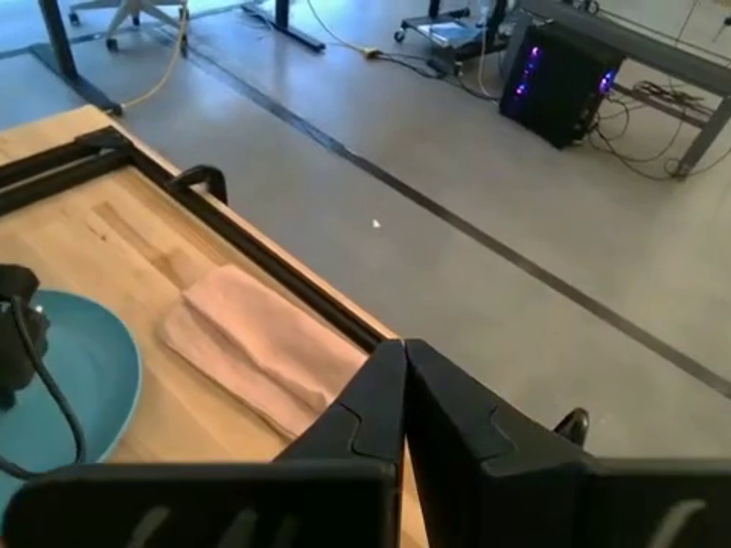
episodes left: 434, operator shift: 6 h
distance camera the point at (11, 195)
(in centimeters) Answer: It's about 65 cm away.
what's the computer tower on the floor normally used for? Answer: It's used to run software and process data.
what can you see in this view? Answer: A wooden table with a blue plate, a folded pink cloth and a black frame, plus black gripper fingers, a PC with purple lights, cables and desk legs on a grey floor.
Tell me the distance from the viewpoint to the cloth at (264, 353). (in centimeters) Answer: Maybe 54 cm.
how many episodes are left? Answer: 434 episodes
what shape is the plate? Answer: Round
